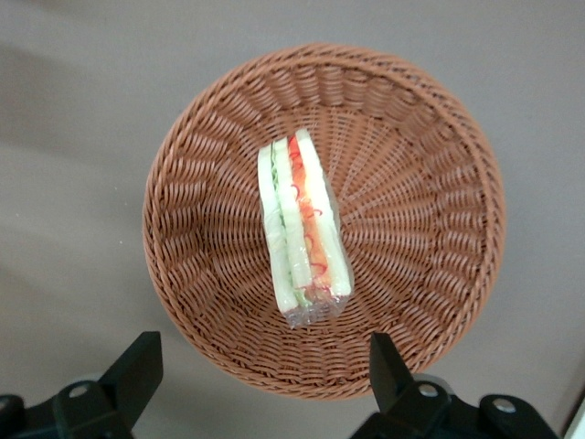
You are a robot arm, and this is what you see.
Tell me how far into the scene point (303, 14) sits, measured from the camera.
31.2 cm
does point (152, 150) sit further than 54 cm away from the lens
(yes/no)
No
Find the depth of point (457, 74).
31.7 cm
Which one is less deep in the scene, point (46, 422) or point (397, 198)?
Point (46, 422)
What's the z-distance of point (529, 149) from the camera?
32.6 cm
Estimate how far from the lens point (75, 387) is.
10.5 cm
